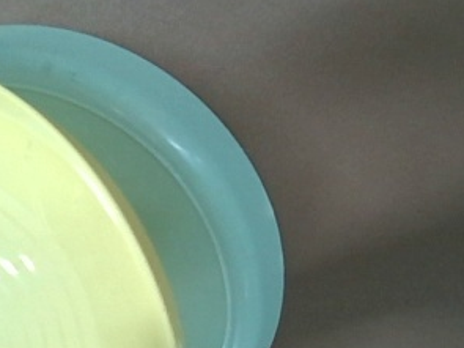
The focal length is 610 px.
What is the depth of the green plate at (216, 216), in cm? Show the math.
Physical span ≈ 14.2 cm
Edges: (23, 25), (276, 332)
Span in the image = √((276 - 23)² + (332 - 25)²) = 398 px
Depth = focal length · physical span / span in the image = 610 · 14.2 / 398 = 21.8 cm
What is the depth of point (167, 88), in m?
0.204
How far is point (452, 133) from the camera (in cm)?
19.3
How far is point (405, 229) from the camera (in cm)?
20.7
